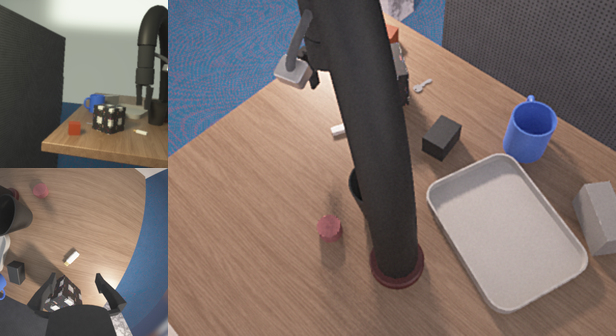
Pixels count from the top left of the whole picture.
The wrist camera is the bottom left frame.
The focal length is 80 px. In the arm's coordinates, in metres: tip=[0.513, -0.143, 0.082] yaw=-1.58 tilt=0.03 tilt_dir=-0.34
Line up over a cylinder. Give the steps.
Cylinder: at (40, 190)
Where the gripper would land: (74, 259)
Error right in the picture ≈ -0.095 m
Error up in the picture ≈ 0.195 m
Picture right, in the arm's axes = (cos(yaw), sin(yaw)) = (cos(-1.58), sin(-1.58)) = (-0.009, -1.000)
Picture up, in the arm's axes = (-sin(yaw), cos(yaw)) = (1.000, -0.009)
Move = error right * picture right + error up * picture up = -0.095 * (-0.009, -1.000) + 0.195 * (1.000, -0.009) = (0.196, 0.093) m
New position = tip + move = (0.513, -0.143) + (0.196, 0.093) = (0.709, -0.050) m
Length of the move = sqrt(0.196^2 + 0.093^2) = 0.217 m
Lined up before the move (within 0.02 m)? 0.217 >= 0.02, so no
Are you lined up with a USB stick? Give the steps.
USB stick: at (71, 258)
Where the gripper would land: (74, 259)
Error right in the picture ≈ -0.007 m
Error up in the picture ≈ 0.006 m
Picture right, in the arm's axes = (cos(yaw), sin(yaw)) = (cos(-1.58), sin(-1.58)) = (-0.009, -1.000)
Picture up, in the arm's axes = (-sin(yaw), cos(yaw)) = (1.000, -0.009)
Move = error right * picture right + error up * picture up = -0.007 * (-0.009, -1.000) + 0.006 * (1.000, -0.009) = (0.006, 0.007) m
New position = tip + move = (0.513, -0.143) + (0.006, 0.007) = (0.519, -0.136) m
Length of the move = sqrt(0.006^2 + 0.007^2) = 0.009 m
Lined up (within 0.02 m)? 0.009 < 0.02, so yes
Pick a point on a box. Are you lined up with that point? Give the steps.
Box: at (63, 295)
Where the gripper would land: (74, 259)
Error right in the picture ≈ -0.025 m
Error up in the picture ≈ -0.058 m
Picture right, in the arm's axes = (cos(yaw), sin(yaw)) = (cos(-1.58), sin(-1.58)) = (-0.009, -1.000)
Picture up, in the arm's axes = (-sin(yaw), cos(yaw)) = (1.000, -0.009)
Move = error right * picture right + error up * picture up = -0.025 * (-0.009, -1.000) + (-0.058) * (1.000, -0.009) = (-0.058, 0.026) m
New position = tip + move = (0.513, -0.143) + (-0.058, 0.026) = (0.455, -0.117) m
Length of the move = sqrt((-0.058)^2 + 0.026^2) = 0.064 m
Lined up (within 0.02 m)? 0.064 >= 0.02, so no
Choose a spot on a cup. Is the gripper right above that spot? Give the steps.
Cup: at (6, 215)
Where the gripper would land: (74, 259)
Error right in the picture ≈ -0.189 m
Error up in the picture ≈ 0.133 m
Picture right, in the arm's axes = (cos(yaw), sin(yaw)) = (cos(-1.58), sin(-1.58)) = (-0.009, -1.000)
Picture up, in the arm's axes = (-sin(yaw), cos(yaw)) = (1.000, -0.009)
Move = error right * picture right + error up * picture up = -0.189 * (-0.009, -1.000) + 0.133 * (1.000, -0.009) = (0.135, 0.188) m
New position = tip + move = (0.513, -0.143) + (0.135, 0.188) = (0.648, 0.045) m
Length of the move = sqrt(0.135^2 + 0.188^2) = 0.231 m
Lined up (within 0.02 m)? 0.231 >= 0.02, so no
